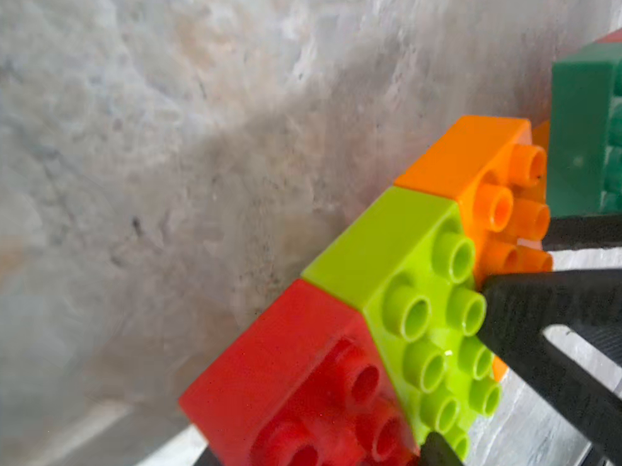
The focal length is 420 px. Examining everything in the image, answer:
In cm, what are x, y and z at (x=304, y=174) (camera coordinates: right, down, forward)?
(-0.1, -1.3, 10.0)

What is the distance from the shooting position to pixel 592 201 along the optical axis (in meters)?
0.143

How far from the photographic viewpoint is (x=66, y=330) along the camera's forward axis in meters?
0.077

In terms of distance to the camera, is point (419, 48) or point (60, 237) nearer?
point (60, 237)

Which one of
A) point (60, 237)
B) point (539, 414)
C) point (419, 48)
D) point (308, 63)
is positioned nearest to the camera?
point (60, 237)

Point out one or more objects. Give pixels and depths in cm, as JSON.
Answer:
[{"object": "red brick", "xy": [297, 400], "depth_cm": 7.9}, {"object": "lime brick", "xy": [407, 283], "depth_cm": 9.0}]

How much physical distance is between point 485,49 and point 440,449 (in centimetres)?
11.2

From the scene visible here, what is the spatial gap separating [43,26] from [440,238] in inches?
3.22

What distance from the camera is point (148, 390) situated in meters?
0.089

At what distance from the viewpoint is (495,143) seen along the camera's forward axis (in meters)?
0.108

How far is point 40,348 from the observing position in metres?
0.075

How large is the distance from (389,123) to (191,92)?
5.5 cm

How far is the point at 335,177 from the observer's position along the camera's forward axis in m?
0.105

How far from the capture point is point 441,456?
0.279 feet

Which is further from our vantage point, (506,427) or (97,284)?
(506,427)

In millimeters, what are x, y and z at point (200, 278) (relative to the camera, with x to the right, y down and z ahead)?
(-23, 9, 89)

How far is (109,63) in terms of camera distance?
0.231 ft
